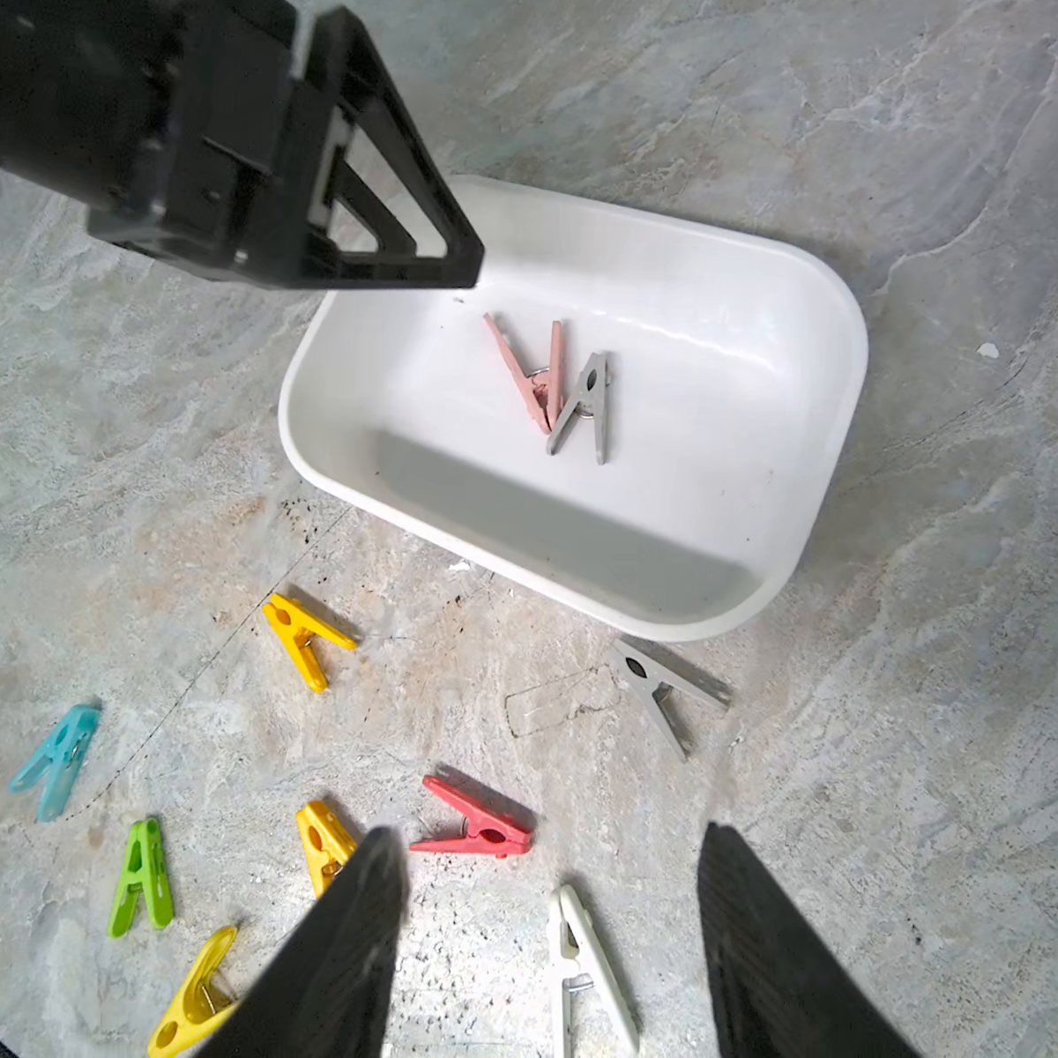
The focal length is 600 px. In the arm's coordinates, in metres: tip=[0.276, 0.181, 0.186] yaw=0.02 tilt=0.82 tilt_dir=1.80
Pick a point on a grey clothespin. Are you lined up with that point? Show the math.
Grey clothespin: at (665, 689)
Going straight down, the gripper lands at: (628, 785)
Gap right in the picture: about 0.019 m
Gap up in the picture: about 0.038 m
Picture right, in the arm's axes = (cos(yaw), sin(yaw)) = (cos(0.02), sin(0.02)) = (1.000, 0.020)
Picture up, in the arm's axes = (-sin(yaw), cos(yaw)) = (-0.020, 1.000)
Move = gap right * picture right + gap up * picture up = 0.019 * (1.000, 0.020) + 0.038 * (-0.020, 1.000) = (0.018, 0.038) m
New position = tip + move = (0.276, 0.181) + (0.018, 0.038) = (0.294, 0.219) m
Length of the move = sqrt(0.018^2 + 0.038^2) = 0.042 m
Lined up (within 0.02 m)? 0.042 >= 0.02, so no
